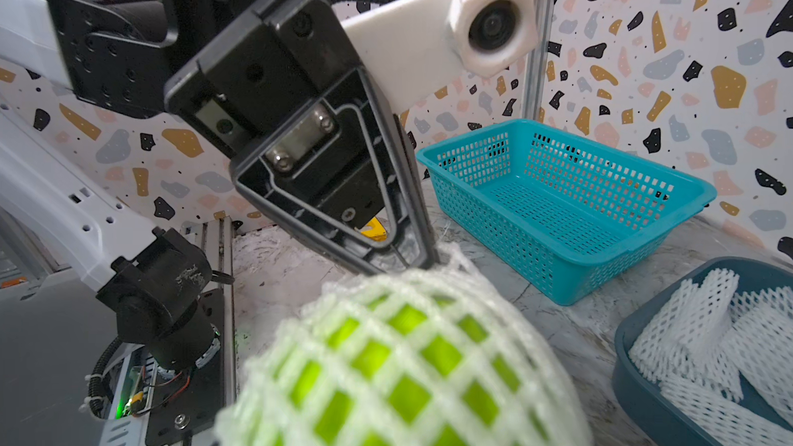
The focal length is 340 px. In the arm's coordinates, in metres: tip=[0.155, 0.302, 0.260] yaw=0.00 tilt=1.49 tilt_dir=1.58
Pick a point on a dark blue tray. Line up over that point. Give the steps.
Dark blue tray: at (673, 441)
Going straight down, the gripper lands: below the image
Error right in the image ≈ 0.210 m
Error up in the image ≈ 0.102 m
Image right, in the arm's axes = (cos(yaw), sin(yaw)) = (cos(0.00), sin(0.00)) = (1.000, 0.000)
Image up, in the arm's axes = (-sin(yaw), cos(yaw)) = (0.000, 1.000)
Move = error right × image right + error up × image up = 0.210 × (1.000, 0.000) + 0.102 × (0.000, 1.000) = (0.210, 0.102) m
New position = tip + move = (0.155, 0.302) + (0.210, 0.102) = (0.365, 0.404) m
Distance to move = √(0.210² + 0.102²) = 0.233 m
Lined up before moving (within 0.02 m)? 0.233 ≥ 0.02, so no
